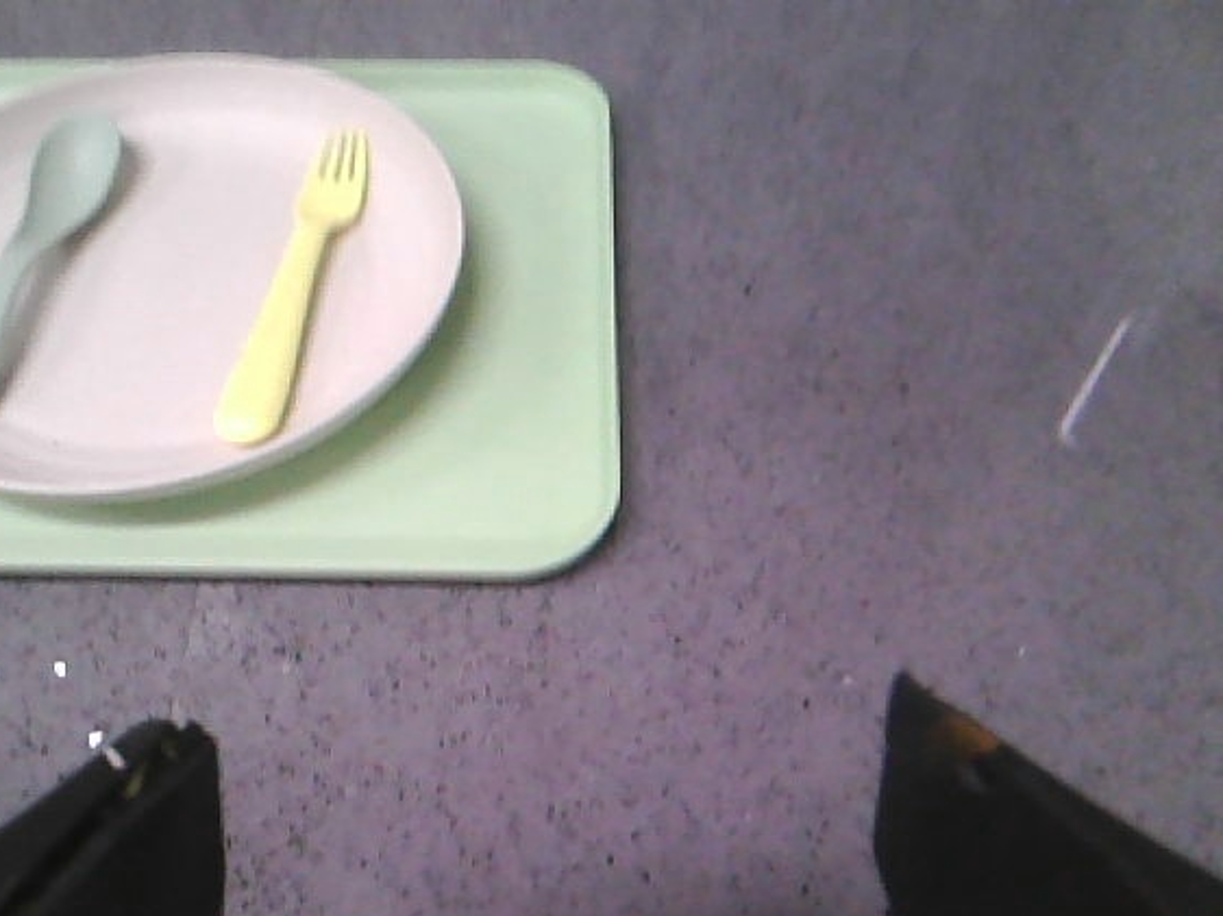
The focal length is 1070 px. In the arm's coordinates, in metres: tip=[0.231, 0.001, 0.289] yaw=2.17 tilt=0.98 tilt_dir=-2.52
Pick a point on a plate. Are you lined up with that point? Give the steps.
Plate: pixel (157, 283)
Going straight down, the gripper lands: below the picture
Offset right in the picture ~ -0.146 m
Offset up in the picture ~ 0.262 m
Picture right, in the arm's axes = (cos(yaw), sin(yaw)) = (cos(2.17), sin(2.17)) = (-0.564, 0.826)
Picture up, in the arm's axes = (-sin(yaw), cos(yaw)) = (-0.826, -0.564)
Move = offset right * picture right + offset up * picture up = -0.146 * (-0.564, 0.826) + 0.262 * (-0.826, -0.564) = (-0.134, -0.268) m
Goal = tip + move = (0.231, 0.001) + (-0.134, -0.268) = (0.097, -0.267) m
Length of the move = sqrt((-0.134)**2 + (-0.268)**2) = 0.300 m
Lined up (within 0.02 m)? 0.300 >= 0.02, so no
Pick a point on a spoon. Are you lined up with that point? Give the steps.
Spoon: pixel (16, 251)
Going straight down, the gripper lands: below the picture
Offset right in the picture ~ -0.195 m
Offset up in the picture ~ 0.268 m
Picture right, in the arm's axes = (cos(yaw), sin(yaw)) = (cos(2.17), sin(2.17)) = (-0.564, 0.826)
Picture up, in the arm's axes = (-sin(yaw), cos(yaw)) = (-0.826, -0.564)
Move = offset right * picture right + offset up * picture up = -0.195 * (-0.564, 0.826) + 0.268 * (-0.826, -0.564) = (-0.111, -0.312) m
Goal = tip + move = (0.231, 0.001) + (-0.111, -0.312) = (0.120, -0.311) m
Length of the move = sqrt((-0.111)**2 + (-0.312)**2) = 0.331 m
Lined up (within 0.02 m)? 0.331 >= 0.02, so no
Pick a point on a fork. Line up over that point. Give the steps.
Fork: pixel (292, 283)
Going straight down, the gripper lands: below the picture
Offset right in the picture ~ -0.093 m
Offset up in the picture ~ 0.254 m
Picture right, in the arm's axes = (cos(yaw), sin(yaw)) = (cos(2.17), sin(2.17)) = (-0.564, 0.826)
Picture up, in the arm's axes = (-sin(yaw), cos(yaw)) = (-0.826, -0.564)
Move = offset right * picture right + offset up * picture up = -0.093 * (-0.564, 0.826) + 0.254 * (-0.826, -0.564) = (-0.157, -0.220) m
Goal = tip + move = (0.231, 0.001) + (-0.157, -0.220) = (0.074, -0.219) m
Length of the move = sqrt((-0.157)**2 + (-0.220)**2) = 0.270 m
Lined up before moving (within 0.02 m)? 0.270 >= 0.02, so no
